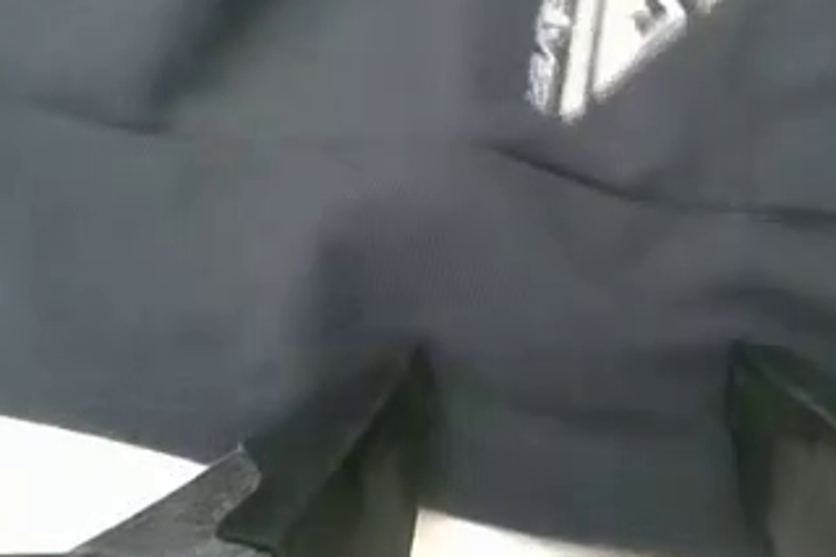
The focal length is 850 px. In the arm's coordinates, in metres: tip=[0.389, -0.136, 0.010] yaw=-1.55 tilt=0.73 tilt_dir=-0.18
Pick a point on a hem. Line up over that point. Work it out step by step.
Hem: at (573, 401)
Going straight down, the gripper lands at: (565, 392)
Error right in the picture ≈ 0.001 m
Error up in the picture ≈ -0.001 m
Picture right, in the arm's axes = (cos(yaw), sin(yaw)) = (cos(-1.55), sin(-1.55)) = (0.021, -1.000)
Picture up, in the arm's axes = (-sin(yaw), cos(yaw)) = (1.000, 0.021)
Move = error right * picture right + error up * picture up = 0.001 * (0.021, -1.000) + (-0.001) * (1.000, 0.021) = (-0.001, -0.001) m
New position = tip + move = (0.389, -0.136) + (-0.001, -0.001) = (0.388, -0.137) m
Distance to move = sqrt((-0.001)^2 + (-0.001)^2) = 0.001 m
Lined up before the move (within 0.02 m)? 0.001 < 0.02, so yes
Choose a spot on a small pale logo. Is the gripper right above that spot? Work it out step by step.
Small pale logo: at (625, 1)
Going straight down, the gripper lands at: (565, 392)
Error right in the picture ≈ 0.008 m
Error up in the picture ≈ 0.057 m
Picture right, in the arm's axes = (cos(yaw), sin(yaw)) = (cos(-1.55), sin(-1.55)) = (0.021, -1.000)
Picture up, in the arm's axes = (-sin(yaw), cos(yaw)) = (1.000, 0.021)
Move = error right * picture right + error up * picture up = 0.008 * (0.021, -1.000) + 0.057 * (1.000, 0.021) = (0.057, -0.007) m
New position = tip + move = (0.389, -0.136) + (0.057, -0.007) = (0.446, -0.143) m
Distance to move = sqrt(0.057^2 + (-0.007)^2) = 0.057 m
Lined up (within 0.02 m)? 0.057 >= 0.02, so no
